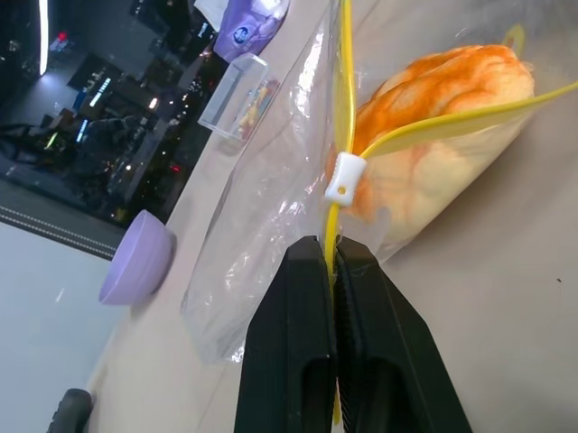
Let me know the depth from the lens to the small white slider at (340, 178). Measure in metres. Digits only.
0.081
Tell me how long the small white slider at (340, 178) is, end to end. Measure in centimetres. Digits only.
1.2
